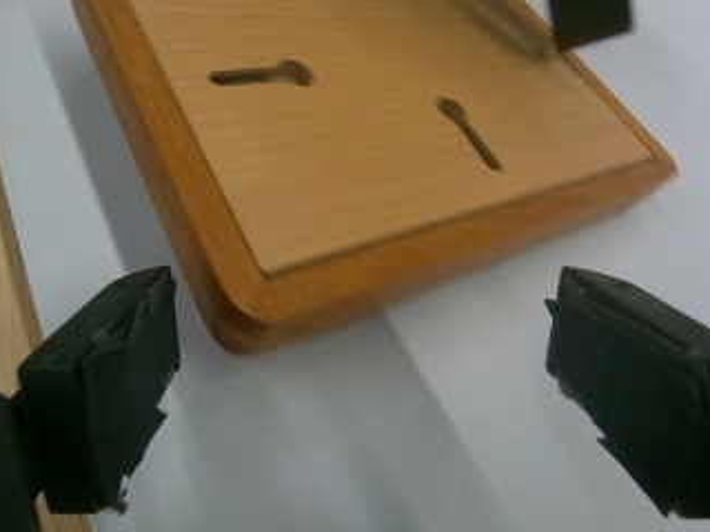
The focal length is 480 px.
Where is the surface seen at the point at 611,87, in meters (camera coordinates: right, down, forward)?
(0.119, -0.083, 0.232)

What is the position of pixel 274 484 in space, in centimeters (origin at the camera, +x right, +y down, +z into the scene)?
(-1.8, 4.9, 10.8)

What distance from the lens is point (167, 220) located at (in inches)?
4.39

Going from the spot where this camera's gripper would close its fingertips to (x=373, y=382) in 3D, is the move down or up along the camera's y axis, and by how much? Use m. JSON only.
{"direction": "down", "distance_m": 0.024}

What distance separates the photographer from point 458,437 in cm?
12.7

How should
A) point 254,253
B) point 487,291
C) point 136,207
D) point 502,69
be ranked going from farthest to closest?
point 502,69, point 487,291, point 136,207, point 254,253

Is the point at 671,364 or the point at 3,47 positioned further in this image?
the point at 3,47

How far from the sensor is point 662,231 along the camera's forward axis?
191 millimetres

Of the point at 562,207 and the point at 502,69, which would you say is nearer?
the point at 562,207

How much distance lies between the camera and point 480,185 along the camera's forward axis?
0.142 metres

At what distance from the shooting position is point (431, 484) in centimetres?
11.9

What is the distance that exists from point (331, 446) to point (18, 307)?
9.1cm

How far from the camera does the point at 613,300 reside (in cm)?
7.9

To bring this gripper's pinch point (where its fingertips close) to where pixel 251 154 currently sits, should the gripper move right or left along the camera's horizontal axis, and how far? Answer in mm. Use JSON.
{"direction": "left", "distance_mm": 27}

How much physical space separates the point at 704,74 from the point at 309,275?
0.268m

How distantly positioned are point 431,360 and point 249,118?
8.2 centimetres

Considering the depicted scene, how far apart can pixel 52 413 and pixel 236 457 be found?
0.180 feet

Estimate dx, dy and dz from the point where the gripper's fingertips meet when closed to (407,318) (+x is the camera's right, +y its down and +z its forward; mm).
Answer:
(14, 8, 26)

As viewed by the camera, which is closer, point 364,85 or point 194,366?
point 194,366

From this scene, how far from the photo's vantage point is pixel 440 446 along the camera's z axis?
0.124m

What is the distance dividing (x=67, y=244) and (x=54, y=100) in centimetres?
5.0

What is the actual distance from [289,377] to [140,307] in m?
0.053

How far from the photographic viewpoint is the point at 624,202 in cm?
16.5

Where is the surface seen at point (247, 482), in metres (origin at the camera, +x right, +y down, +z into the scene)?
(-0.024, 0.049, 0.106)

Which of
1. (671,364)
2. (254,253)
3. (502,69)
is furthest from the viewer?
(502,69)

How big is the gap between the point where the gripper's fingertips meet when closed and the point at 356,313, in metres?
0.010

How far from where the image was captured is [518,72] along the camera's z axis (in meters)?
0.174
